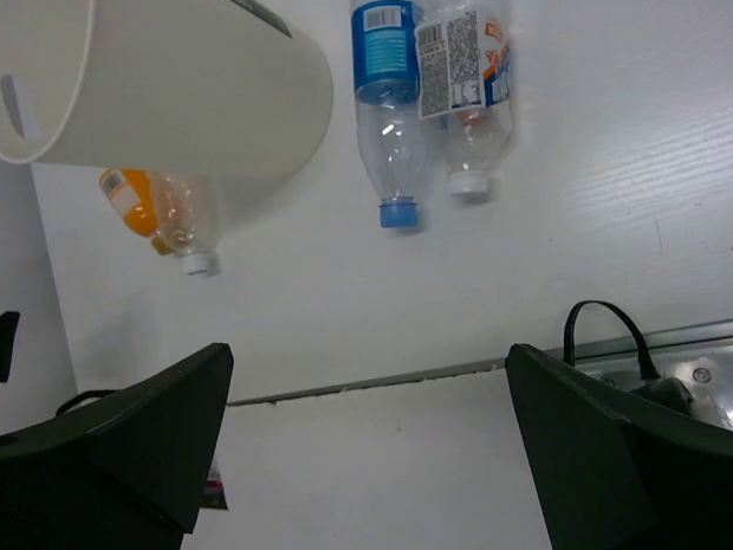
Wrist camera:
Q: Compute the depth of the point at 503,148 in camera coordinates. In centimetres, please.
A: Approximately 37.4 cm.
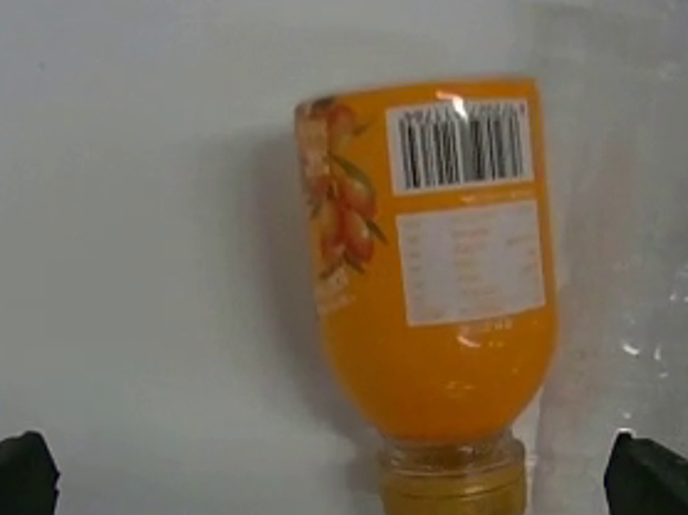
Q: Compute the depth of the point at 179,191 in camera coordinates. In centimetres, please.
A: Approximately 28.7 cm.
